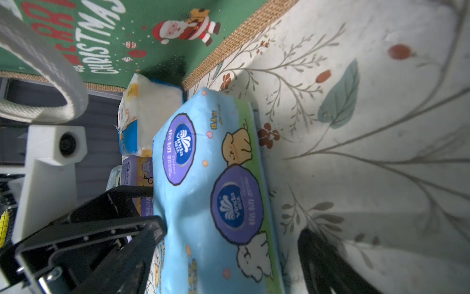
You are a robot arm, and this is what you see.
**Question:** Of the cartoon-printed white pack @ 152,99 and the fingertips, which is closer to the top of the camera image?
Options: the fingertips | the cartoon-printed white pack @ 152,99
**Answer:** the cartoon-printed white pack @ 152,99

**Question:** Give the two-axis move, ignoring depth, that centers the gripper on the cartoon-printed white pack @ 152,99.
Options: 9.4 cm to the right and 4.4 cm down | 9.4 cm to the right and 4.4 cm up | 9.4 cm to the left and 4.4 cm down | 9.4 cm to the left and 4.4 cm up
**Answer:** 9.4 cm to the left and 4.4 cm up

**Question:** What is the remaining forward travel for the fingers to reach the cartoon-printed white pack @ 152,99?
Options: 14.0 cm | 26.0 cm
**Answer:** 14.0 cm

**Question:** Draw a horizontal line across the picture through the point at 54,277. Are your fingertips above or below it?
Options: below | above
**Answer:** above

